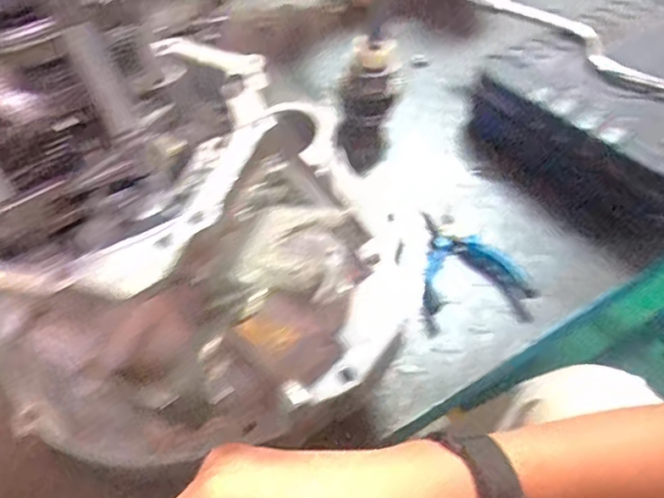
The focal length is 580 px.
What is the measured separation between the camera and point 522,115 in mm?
655

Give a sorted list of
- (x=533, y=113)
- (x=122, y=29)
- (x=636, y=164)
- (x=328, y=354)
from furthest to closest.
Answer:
1. (x=533, y=113)
2. (x=636, y=164)
3. (x=328, y=354)
4. (x=122, y=29)

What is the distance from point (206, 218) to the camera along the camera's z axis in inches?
11.77

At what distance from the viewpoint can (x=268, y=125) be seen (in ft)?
1.098

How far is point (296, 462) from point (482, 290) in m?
0.349

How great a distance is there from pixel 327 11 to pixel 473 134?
299mm

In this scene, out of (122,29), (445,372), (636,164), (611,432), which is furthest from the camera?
(636,164)

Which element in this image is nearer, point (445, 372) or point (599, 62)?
point (445, 372)

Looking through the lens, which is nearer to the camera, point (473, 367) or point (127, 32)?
point (127, 32)

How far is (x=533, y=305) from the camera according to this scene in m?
0.548

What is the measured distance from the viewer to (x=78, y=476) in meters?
0.418

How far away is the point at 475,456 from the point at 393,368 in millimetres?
229

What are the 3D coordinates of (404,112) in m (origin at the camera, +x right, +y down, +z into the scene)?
(0.092, -0.176, 0.754)

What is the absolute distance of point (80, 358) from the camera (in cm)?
31.2

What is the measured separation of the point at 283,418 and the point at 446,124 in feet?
1.502

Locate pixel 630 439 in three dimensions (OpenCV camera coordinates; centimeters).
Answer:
(16.0, 10.3, 32.3)

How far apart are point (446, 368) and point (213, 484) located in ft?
1.013

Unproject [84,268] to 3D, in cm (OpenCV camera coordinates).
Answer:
(-12.5, 1.0, 28.6)

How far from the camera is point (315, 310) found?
399 millimetres

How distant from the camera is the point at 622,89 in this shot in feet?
2.055

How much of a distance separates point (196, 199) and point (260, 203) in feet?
0.128

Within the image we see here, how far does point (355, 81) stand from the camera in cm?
64.7

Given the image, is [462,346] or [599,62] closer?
[462,346]
